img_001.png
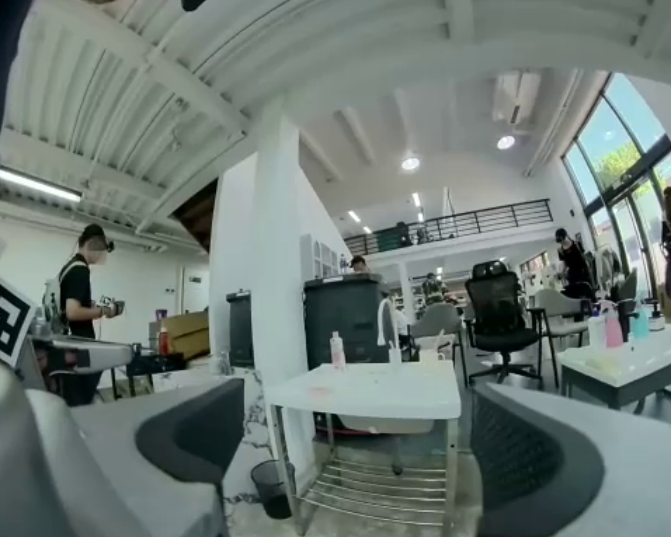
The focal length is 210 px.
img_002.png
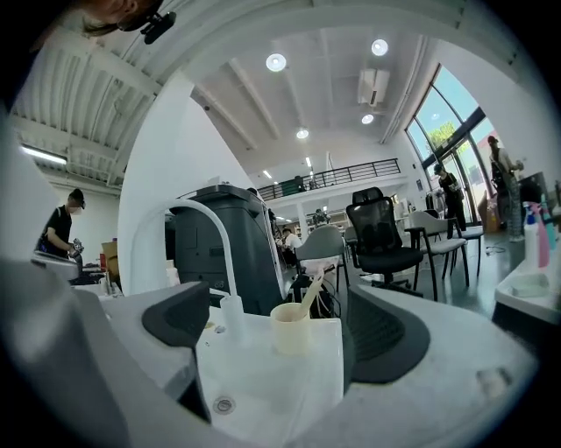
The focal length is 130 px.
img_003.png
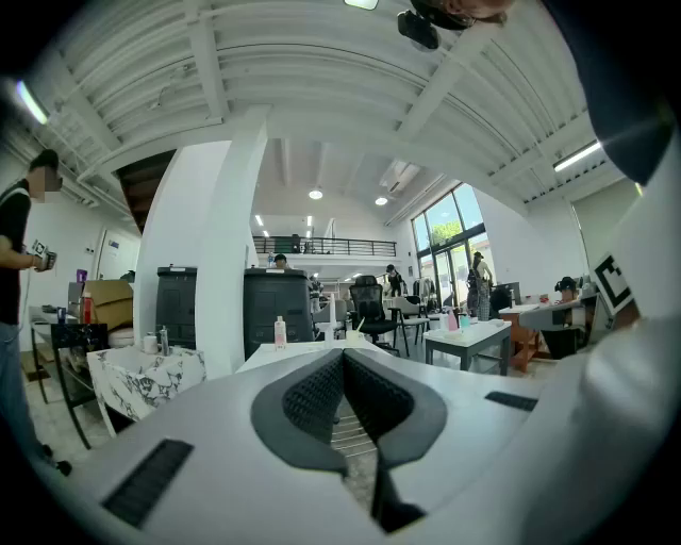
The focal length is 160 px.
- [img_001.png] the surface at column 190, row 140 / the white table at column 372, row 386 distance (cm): 262
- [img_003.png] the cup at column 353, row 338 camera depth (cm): 99
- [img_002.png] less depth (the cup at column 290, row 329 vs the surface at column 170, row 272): cup at column 290, row 329
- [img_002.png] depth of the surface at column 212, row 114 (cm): 385
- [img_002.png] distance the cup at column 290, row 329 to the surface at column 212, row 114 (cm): 617
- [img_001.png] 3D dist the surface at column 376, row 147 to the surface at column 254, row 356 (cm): 646
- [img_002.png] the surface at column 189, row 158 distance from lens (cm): 163
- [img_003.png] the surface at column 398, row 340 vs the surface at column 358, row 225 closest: surface at column 398, row 340
